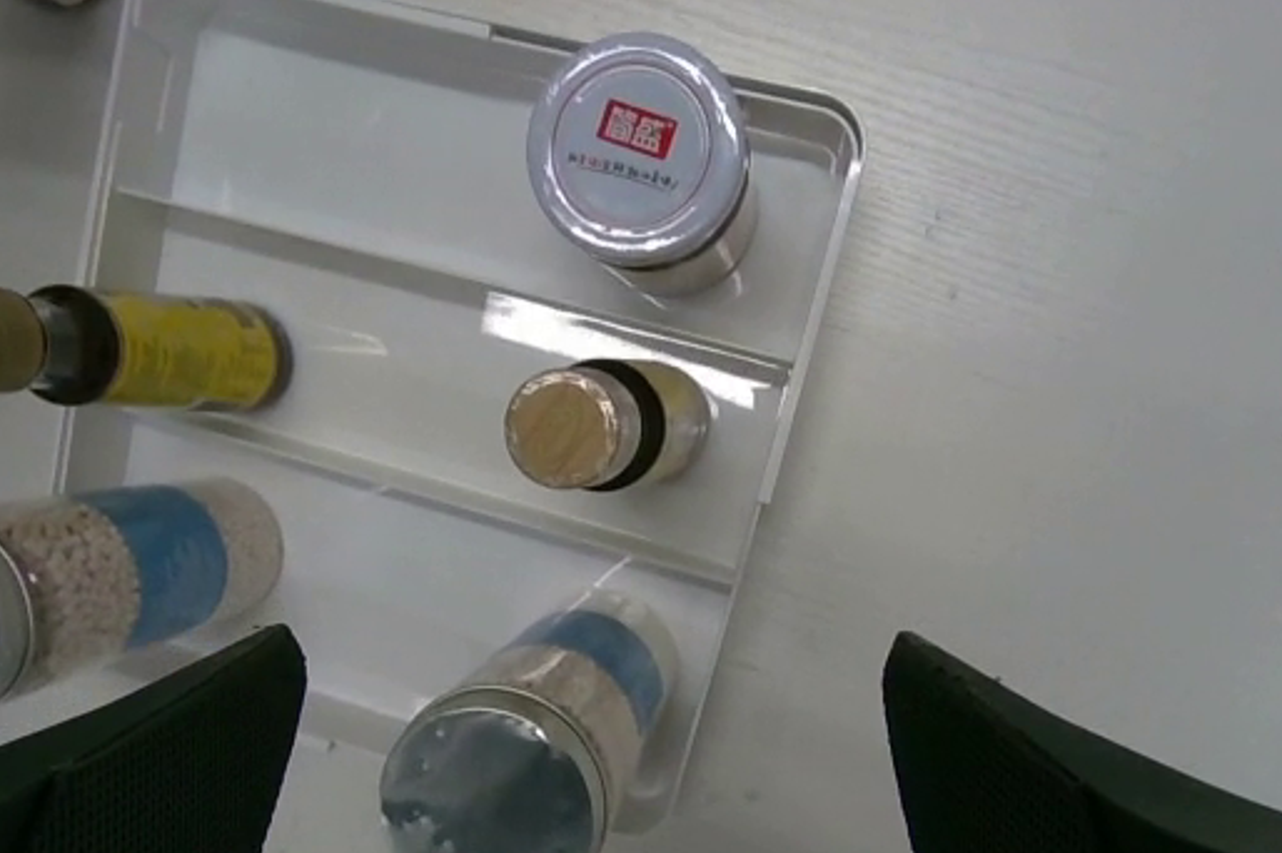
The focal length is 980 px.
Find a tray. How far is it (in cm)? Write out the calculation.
Pixel: (313, 158)
Edge pixels: (348, 744), (506, 28)
Span in the image = √((506 − 348)² + (744 − 28)²) = 733 px
True span ≈ 27.6 cm
Depth = focal length × true span / span in the image = 980 × 27.6 / 733 = 36.9 cm
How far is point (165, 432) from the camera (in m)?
0.406
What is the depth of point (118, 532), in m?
0.315
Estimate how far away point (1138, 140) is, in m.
0.337
